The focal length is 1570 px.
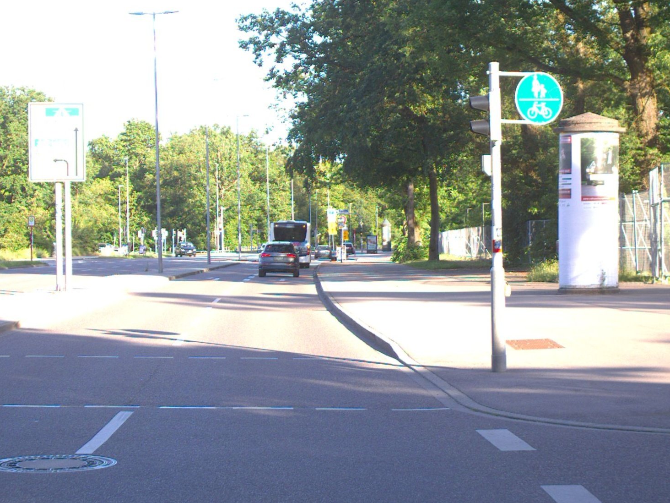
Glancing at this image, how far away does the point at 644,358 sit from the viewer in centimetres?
1902

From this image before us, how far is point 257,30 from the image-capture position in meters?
73.4

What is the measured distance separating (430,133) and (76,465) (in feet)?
211

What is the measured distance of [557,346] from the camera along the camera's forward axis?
838 inches

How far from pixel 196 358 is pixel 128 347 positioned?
7.33 feet

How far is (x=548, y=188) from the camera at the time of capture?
67.3 metres

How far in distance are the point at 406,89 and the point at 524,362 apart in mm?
49923

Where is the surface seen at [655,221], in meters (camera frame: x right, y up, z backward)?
(9.48, 0.88, -46.62)

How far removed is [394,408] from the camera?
14.5 m

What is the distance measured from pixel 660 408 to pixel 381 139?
65.4 m

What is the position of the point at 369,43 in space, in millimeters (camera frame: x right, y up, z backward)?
(1452, 8842, -67266)

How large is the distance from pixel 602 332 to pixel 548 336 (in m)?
1.03

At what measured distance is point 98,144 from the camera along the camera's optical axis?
42.1 metres

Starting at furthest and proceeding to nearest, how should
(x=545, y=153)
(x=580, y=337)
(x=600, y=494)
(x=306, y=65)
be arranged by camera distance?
(x=306, y=65) → (x=545, y=153) → (x=580, y=337) → (x=600, y=494)

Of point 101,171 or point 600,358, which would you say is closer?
point 600,358

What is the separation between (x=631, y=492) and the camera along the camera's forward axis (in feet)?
30.1

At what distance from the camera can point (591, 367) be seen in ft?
59.6

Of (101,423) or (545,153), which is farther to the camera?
(545,153)

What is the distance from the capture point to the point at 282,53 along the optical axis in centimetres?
7109

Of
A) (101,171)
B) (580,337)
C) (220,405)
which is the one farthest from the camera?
(101,171)

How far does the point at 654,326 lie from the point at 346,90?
5084 centimetres

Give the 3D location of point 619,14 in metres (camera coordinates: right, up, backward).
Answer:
(10.39, 8.57, -57.48)

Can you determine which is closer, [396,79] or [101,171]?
[101,171]
